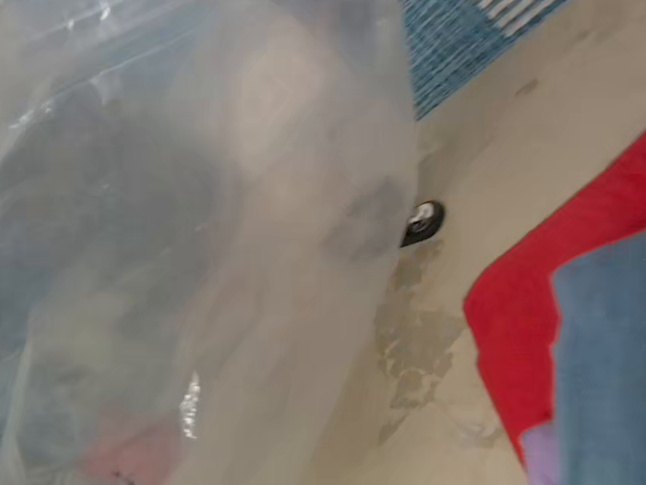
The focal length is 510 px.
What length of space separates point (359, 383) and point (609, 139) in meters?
0.278

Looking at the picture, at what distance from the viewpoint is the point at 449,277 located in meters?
0.443

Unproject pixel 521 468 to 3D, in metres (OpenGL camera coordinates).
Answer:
(0.121, -0.128, -0.317)

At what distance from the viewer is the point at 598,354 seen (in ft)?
0.683

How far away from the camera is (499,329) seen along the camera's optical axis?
1.110ft

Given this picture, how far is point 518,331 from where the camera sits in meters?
0.324

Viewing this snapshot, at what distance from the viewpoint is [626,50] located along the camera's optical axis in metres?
0.399

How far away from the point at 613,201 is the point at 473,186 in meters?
0.168

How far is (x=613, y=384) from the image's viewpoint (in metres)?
0.197

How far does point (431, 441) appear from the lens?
14.93 inches

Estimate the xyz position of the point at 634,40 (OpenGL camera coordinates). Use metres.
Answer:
(0.240, 0.146, -0.397)

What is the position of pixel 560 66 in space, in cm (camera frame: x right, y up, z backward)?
(20.7, 14.4, -44.9)

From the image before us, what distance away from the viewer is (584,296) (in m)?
0.225

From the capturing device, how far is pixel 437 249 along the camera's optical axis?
1.546 feet

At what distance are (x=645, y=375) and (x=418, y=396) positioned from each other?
0.236 m

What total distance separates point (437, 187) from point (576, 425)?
0.332 metres
